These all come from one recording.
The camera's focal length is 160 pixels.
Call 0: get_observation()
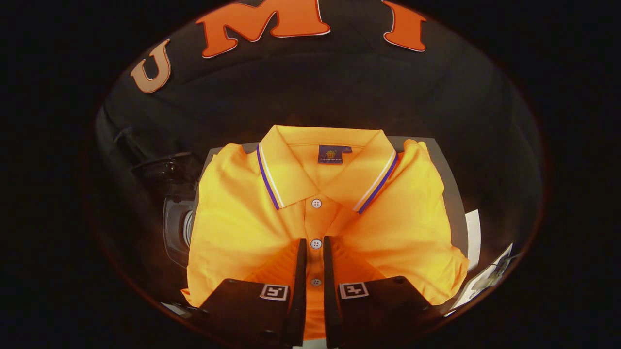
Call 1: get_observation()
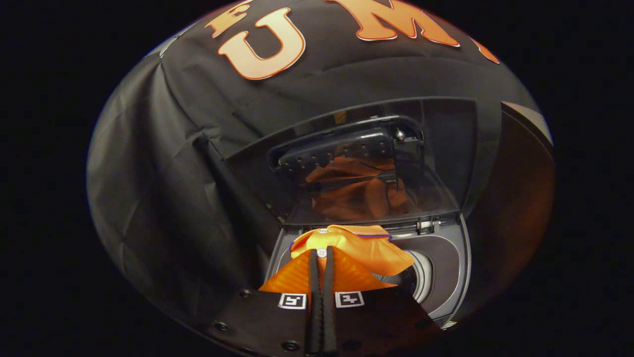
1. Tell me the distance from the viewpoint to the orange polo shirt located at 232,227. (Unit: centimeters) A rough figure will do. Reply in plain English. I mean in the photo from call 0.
Estimated at 15 centimeters.
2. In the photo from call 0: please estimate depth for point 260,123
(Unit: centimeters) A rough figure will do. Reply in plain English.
Point 260,123 sits about 56 centimeters away.
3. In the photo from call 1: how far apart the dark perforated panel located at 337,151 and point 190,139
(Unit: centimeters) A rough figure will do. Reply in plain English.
Somewhere around 63 centimeters.
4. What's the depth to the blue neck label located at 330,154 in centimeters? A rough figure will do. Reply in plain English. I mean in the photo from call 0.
Its depth is about 20 centimeters.
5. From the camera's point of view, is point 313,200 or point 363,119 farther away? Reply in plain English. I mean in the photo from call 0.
Point 363,119.
